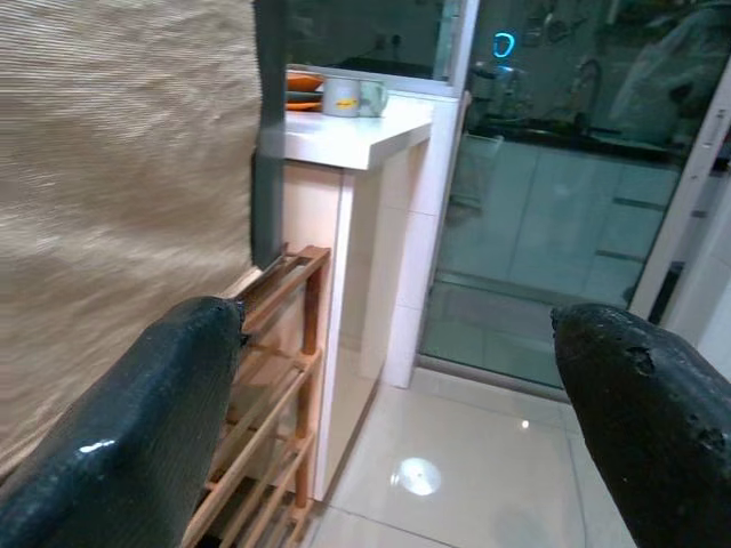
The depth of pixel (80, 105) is twenty-six centimetres.
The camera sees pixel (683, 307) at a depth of one hundred nine centimetres.
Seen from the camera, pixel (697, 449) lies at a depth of six centimetres.
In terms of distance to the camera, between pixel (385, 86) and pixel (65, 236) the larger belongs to pixel (385, 86).
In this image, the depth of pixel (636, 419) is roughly seven centimetres.
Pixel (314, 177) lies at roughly sixty-eight centimetres from the camera.
